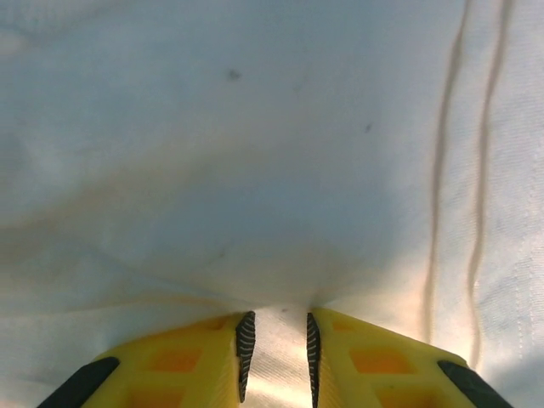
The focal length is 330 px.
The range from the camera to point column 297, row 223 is 8 cm.
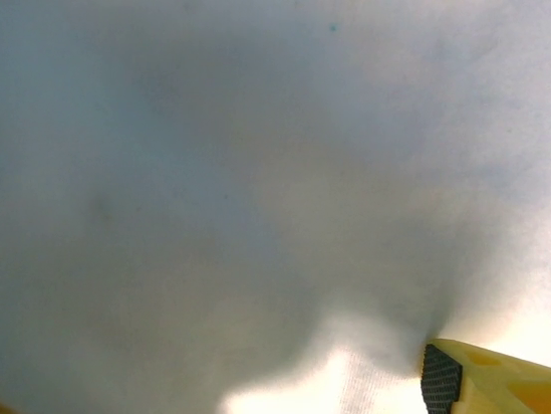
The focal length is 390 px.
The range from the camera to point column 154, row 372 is 9 cm.
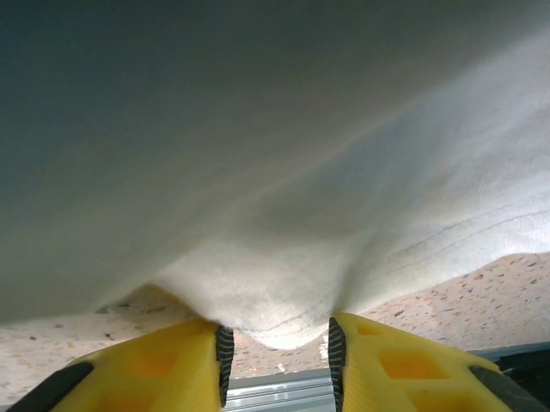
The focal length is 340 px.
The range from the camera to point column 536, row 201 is 8 cm.
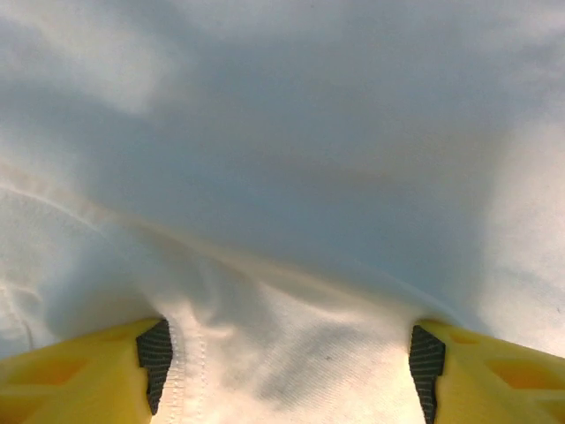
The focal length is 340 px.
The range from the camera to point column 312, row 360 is 10 cm.
